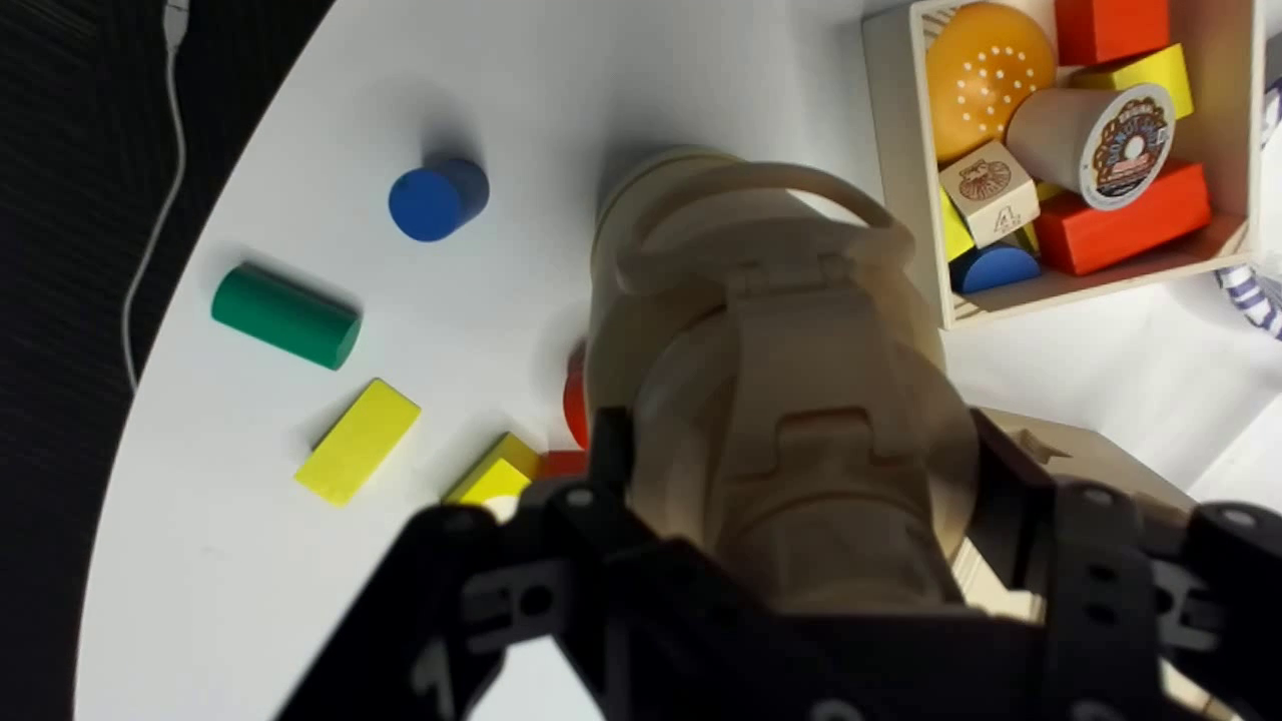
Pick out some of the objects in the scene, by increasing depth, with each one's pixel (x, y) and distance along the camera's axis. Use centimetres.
coffee pod: [1107, 147], 29.1 cm
wooden box: [1222, 40], 29.6 cm
blue round block: [428, 204], 30.7 cm
yellow block: [1166, 67], 31.1 cm
wooden letter cube: [994, 196], 31.9 cm
orange toy bun: [990, 57], 32.0 cm
red block: [1077, 238], 32.1 cm
yellow block: [958, 239], 33.3 cm
blue round block: [997, 264], 33.9 cm
green cylinder block: [261, 304], 36.0 cm
red block: [574, 399], 36.2 cm
yellow block: [495, 483], 39.3 cm
yellow block: [348, 456], 40.2 cm

